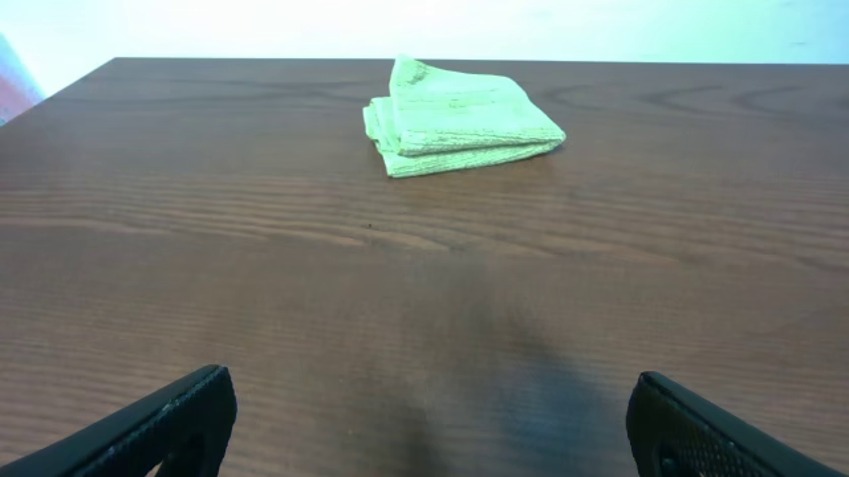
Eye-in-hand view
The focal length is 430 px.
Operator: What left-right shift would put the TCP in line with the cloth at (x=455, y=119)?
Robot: 2.5 centimetres right
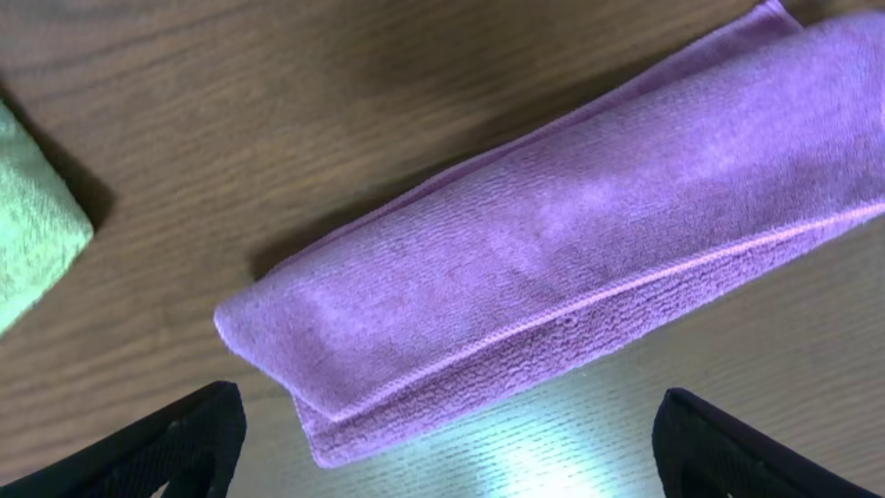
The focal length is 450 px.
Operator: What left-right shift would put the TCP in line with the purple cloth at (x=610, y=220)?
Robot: 7.3 centimetres right
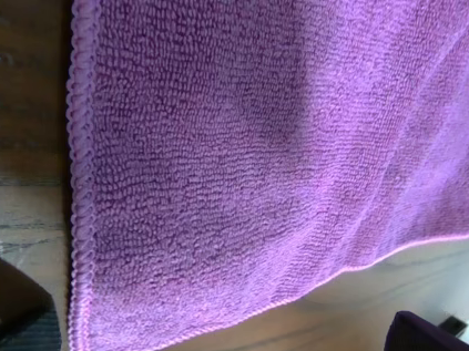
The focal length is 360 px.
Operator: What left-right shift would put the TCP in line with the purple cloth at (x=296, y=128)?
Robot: 2.6 centimetres right
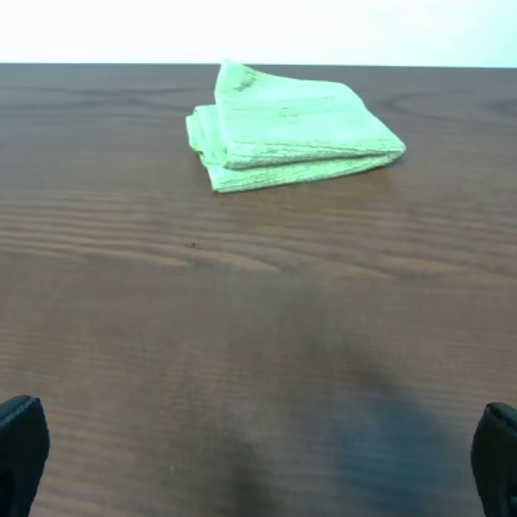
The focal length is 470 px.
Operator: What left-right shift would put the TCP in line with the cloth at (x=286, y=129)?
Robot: 2.4 centimetres right
